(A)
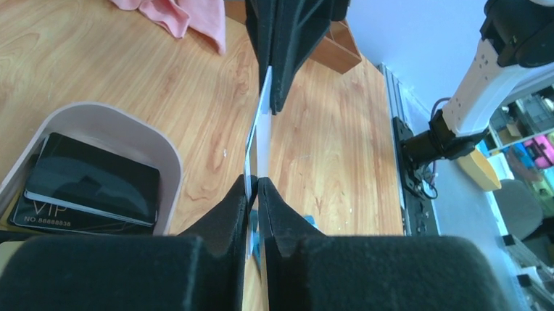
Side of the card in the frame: left.
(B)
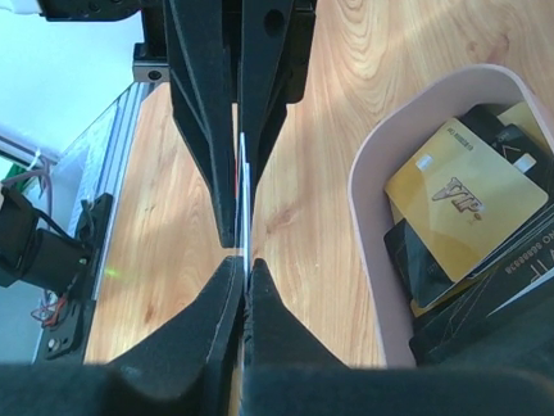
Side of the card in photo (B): right.
